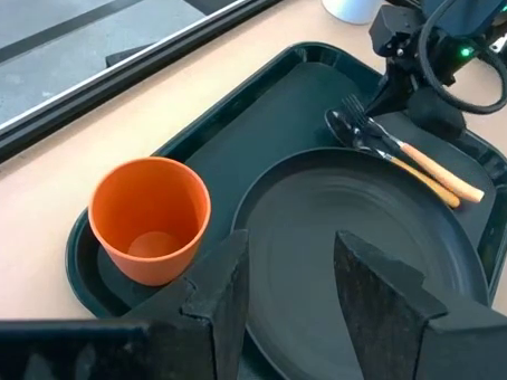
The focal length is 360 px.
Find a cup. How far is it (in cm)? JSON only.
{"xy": [149, 218], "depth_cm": 33.6}
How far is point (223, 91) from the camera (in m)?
0.47
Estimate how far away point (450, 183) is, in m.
0.43
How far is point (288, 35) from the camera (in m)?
0.55
